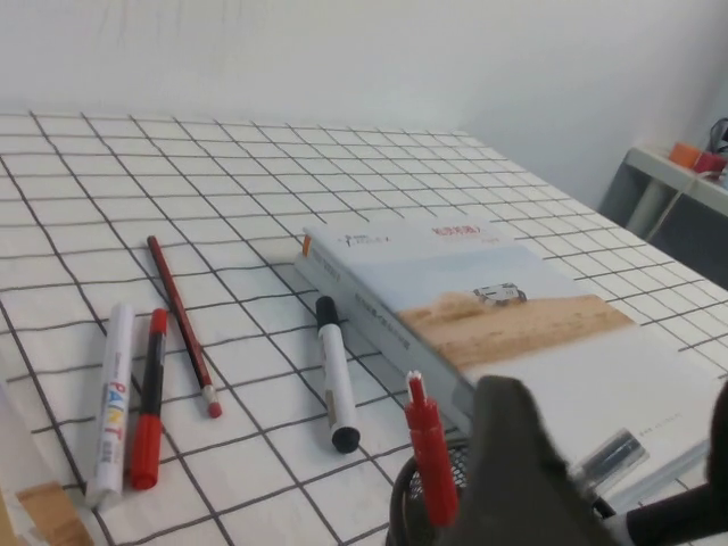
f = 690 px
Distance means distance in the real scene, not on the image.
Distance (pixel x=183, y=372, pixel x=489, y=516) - 350 mm
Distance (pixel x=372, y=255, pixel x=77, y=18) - 363 mm
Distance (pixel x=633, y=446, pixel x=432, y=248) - 330 mm
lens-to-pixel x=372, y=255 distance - 518 mm
